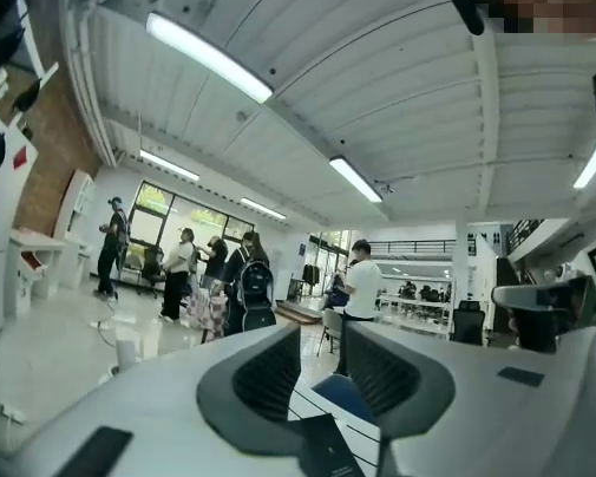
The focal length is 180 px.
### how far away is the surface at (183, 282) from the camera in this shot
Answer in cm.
272.7 cm.

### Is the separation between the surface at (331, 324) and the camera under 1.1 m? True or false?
False.

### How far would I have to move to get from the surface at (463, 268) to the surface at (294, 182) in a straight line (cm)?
Estimated: 369.7 cm.

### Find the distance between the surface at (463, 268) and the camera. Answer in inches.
Depth: 98.0 in.

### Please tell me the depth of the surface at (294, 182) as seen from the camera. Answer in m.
Looks like 3.463 m.

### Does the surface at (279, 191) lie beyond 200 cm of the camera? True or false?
True.

